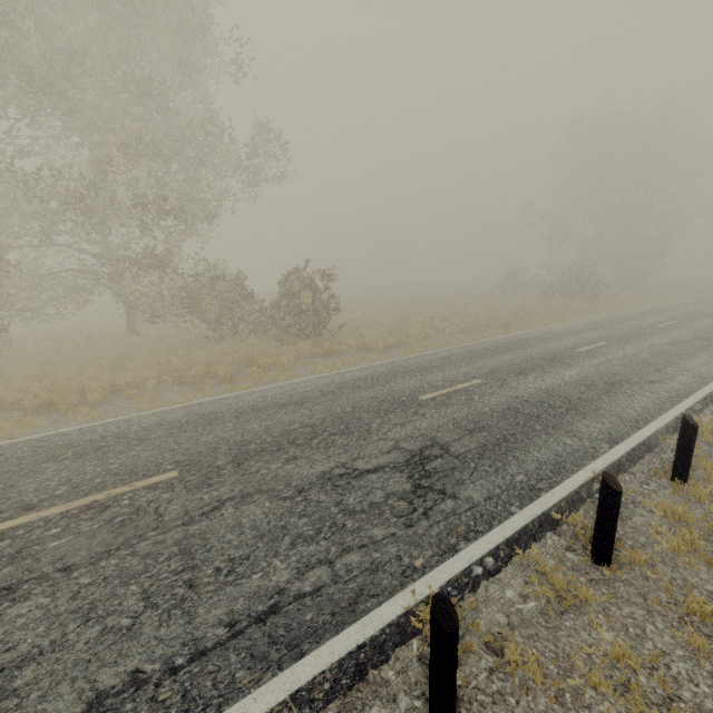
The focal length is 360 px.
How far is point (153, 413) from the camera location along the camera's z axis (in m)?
8.29

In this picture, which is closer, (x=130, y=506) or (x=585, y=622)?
(x=585, y=622)

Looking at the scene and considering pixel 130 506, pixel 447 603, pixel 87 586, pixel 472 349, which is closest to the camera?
pixel 447 603

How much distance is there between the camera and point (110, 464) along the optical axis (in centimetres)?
592

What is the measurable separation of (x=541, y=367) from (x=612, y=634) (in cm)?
837

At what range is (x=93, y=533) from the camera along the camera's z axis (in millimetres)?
4328

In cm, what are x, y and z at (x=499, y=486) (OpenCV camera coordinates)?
(205, 186, 512)

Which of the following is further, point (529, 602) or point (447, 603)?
point (529, 602)

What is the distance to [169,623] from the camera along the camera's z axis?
10.6 feet

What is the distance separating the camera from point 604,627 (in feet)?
10.8

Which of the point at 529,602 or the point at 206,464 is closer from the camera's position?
the point at 529,602

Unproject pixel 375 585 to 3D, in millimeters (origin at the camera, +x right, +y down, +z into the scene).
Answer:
(197, 2317, 3607)

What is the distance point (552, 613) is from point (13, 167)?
1538cm

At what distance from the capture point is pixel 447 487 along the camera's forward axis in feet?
16.7

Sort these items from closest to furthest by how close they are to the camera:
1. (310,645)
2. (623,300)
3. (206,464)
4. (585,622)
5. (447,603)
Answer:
1. (447,603)
2. (310,645)
3. (585,622)
4. (206,464)
5. (623,300)

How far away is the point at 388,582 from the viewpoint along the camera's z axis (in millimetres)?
3645

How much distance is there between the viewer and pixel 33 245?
49.6 ft

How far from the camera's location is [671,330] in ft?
50.3

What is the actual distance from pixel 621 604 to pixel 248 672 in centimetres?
353

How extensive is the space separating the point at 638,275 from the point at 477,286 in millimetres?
19868
